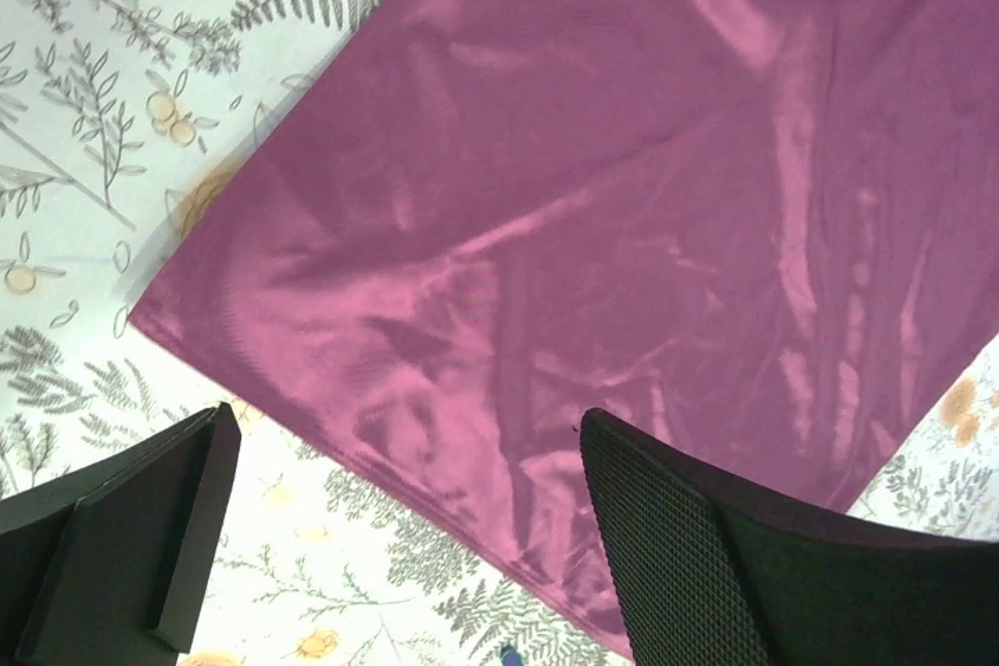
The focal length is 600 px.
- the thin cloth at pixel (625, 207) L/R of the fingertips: right
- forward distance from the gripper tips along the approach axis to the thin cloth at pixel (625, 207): 15.5 centimeters
